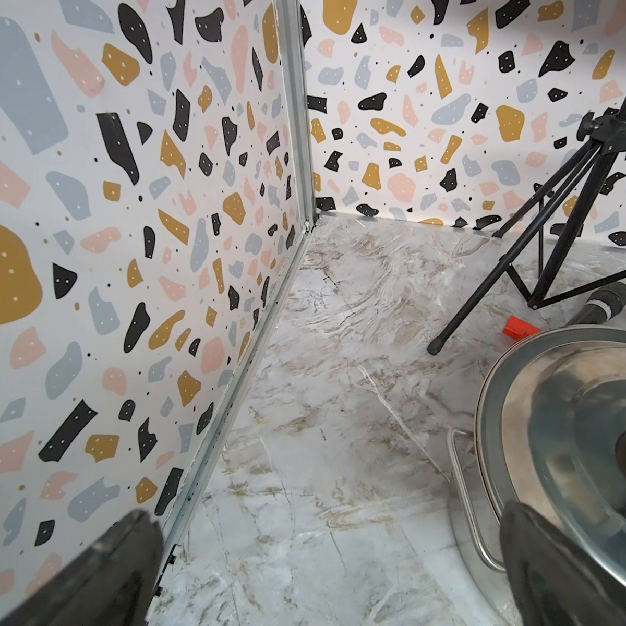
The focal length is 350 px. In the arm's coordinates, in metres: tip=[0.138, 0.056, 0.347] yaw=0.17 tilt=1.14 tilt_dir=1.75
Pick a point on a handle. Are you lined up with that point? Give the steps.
Handle: pixel (491, 562)
Spot straight below the gripper: (339, 599)
Error right in the picture ≈ 0.103 m
Error up in the picture ≈ 0.011 m
Picture right, in the arm's axes = (cos(yaw), sin(yaw)) = (cos(0.17), sin(0.17)) = (0.986, 0.169)
Picture up, in the arm's axes = (-sin(yaw), cos(yaw)) = (-0.169, 0.986)
Move = error right × picture right + error up × picture up = 0.103 × (0.986, 0.169) + 0.011 × (-0.169, 0.986) = (0.100, 0.028) m
Target = tip + move = (0.138, 0.056) + (0.100, 0.028) = (0.238, 0.084) m
Length of the move = √(0.100² + 0.028²) = 0.104 m
Lined up (within 0.02 m)? 0.104 ≥ 0.02, so no
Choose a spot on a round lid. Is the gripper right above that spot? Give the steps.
Round lid: pixel (581, 381)
Spot straight below the gripper: (339, 599)
Error right in the picture ≈ 0.203 m
Error up in the picture ≈ 0.125 m
Picture right, in the arm's axes = (cos(yaw), sin(yaw)) = (cos(0.17), sin(0.17)) = (0.986, 0.169)
Picture up, in the arm's axes = (-sin(yaw), cos(yaw)) = (-0.169, 0.986)
Move = error right × picture right + error up × picture up = 0.203 × (0.986, 0.169) + 0.125 × (-0.169, 0.986) = (0.179, 0.158) m
Target = tip + move = (0.138, 0.056) + (0.179, 0.158) = (0.317, 0.214) m
Length of the move = √(0.179² + 0.158²) = 0.239 m
Lined up (within 0.02 m)? 0.239 ≥ 0.02, so no
